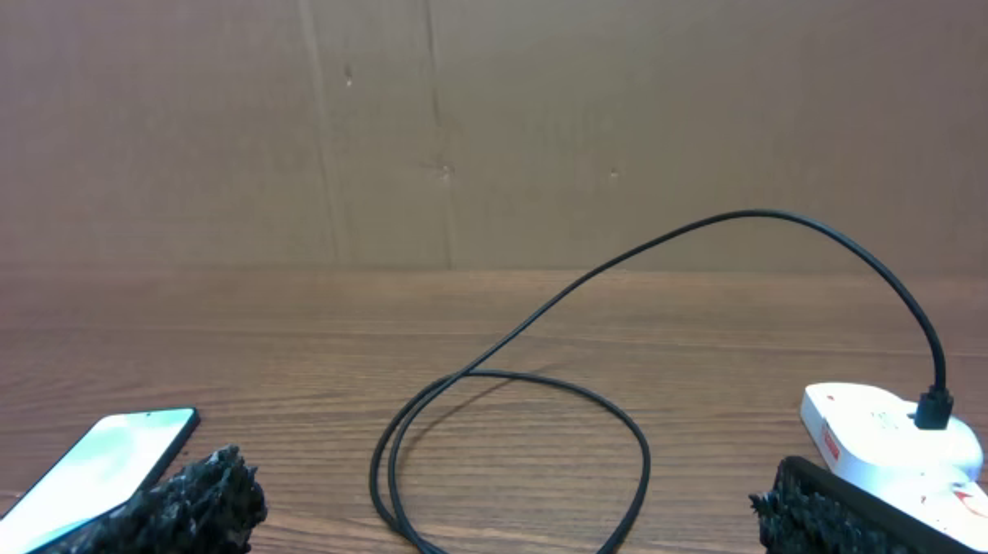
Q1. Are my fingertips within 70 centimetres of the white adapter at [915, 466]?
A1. yep

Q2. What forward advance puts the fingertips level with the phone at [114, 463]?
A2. 20.2 centimetres

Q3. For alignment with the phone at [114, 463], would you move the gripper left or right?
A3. left

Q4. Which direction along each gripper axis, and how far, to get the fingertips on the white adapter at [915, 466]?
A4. right: 20.3 centimetres, down: 12.4 centimetres and forward: 13.6 centimetres

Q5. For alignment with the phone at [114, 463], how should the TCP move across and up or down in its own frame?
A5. left: 27.6 centimetres and down: 18.7 centimetres

